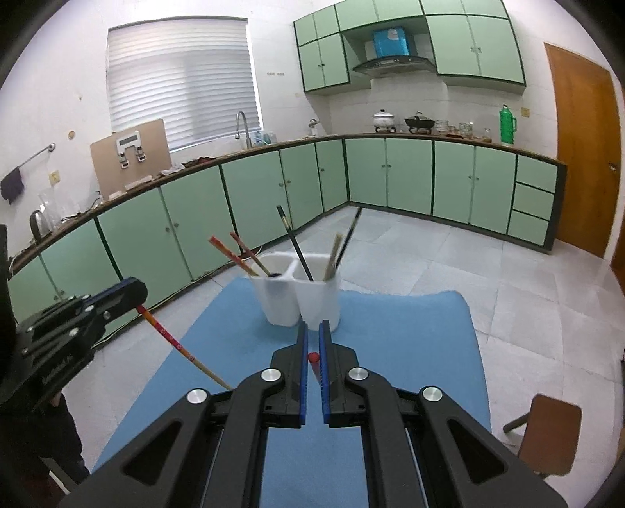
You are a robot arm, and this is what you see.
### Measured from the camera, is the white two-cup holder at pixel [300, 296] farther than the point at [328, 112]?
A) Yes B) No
B

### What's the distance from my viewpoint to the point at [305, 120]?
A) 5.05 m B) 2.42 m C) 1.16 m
B

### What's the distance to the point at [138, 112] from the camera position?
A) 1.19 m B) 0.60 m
A

